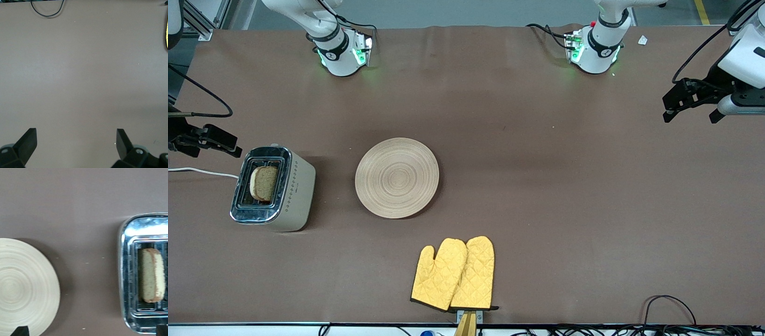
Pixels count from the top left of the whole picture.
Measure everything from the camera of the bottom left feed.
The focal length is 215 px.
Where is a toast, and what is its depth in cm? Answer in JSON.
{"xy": [152, 275], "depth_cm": 40.0}
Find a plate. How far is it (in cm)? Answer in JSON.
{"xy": [5, 290], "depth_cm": 61.3}
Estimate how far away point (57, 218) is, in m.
0.60
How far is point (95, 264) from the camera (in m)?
0.61
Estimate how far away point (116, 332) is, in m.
0.63
